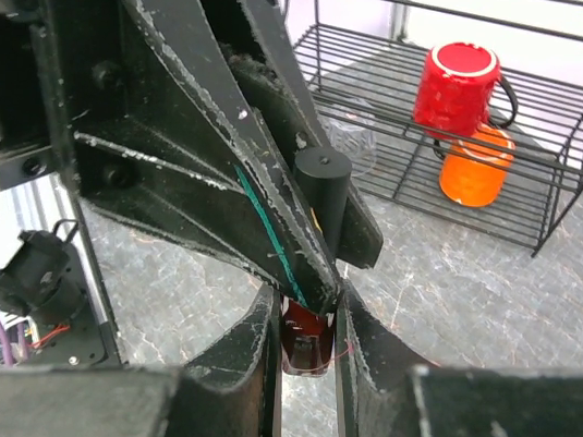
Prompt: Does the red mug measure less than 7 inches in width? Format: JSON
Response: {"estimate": true}

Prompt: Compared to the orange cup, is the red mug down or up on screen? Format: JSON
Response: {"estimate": "up"}

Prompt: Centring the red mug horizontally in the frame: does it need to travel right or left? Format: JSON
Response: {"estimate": "left"}

